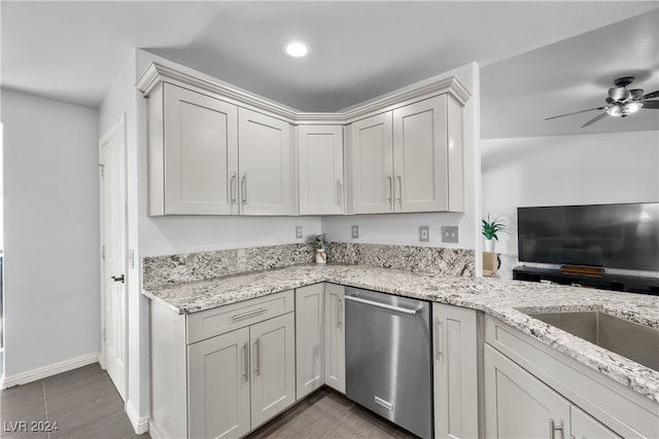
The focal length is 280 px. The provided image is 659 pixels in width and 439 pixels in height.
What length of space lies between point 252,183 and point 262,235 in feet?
1.87

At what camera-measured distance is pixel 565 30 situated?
174cm

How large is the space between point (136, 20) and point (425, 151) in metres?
1.91

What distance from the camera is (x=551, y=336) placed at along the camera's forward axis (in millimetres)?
1014

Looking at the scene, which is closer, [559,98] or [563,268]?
[559,98]

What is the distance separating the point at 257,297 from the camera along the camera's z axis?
1678 millimetres

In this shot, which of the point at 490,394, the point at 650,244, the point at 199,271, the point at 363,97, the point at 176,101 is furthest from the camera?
the point at 650,244

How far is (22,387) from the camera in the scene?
227 centimetres

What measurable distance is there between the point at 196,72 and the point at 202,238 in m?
1.28

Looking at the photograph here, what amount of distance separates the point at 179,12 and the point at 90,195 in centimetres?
206

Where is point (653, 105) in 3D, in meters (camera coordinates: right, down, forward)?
(3.01, -1.06, 2.57)

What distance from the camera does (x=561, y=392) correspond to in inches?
39.4

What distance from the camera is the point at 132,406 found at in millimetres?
1854

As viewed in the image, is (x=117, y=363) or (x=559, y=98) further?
(x=559, y=98)

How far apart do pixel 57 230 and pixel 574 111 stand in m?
5.62

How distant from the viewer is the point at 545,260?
4.14 metres

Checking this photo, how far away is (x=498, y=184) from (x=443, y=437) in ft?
13.6

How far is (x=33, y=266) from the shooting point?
236 cm

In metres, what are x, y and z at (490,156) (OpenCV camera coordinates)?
(2.68, -1.05, 4.61)

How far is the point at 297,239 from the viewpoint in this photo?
9.11 ft

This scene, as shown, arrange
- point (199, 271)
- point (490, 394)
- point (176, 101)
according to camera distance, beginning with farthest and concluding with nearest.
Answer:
point (199, 271), point (176, 101), point (490, 394)

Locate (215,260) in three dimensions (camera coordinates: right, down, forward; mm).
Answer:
(-873, 316, 2125)

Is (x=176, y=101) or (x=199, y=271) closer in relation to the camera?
(x=176, y=101)
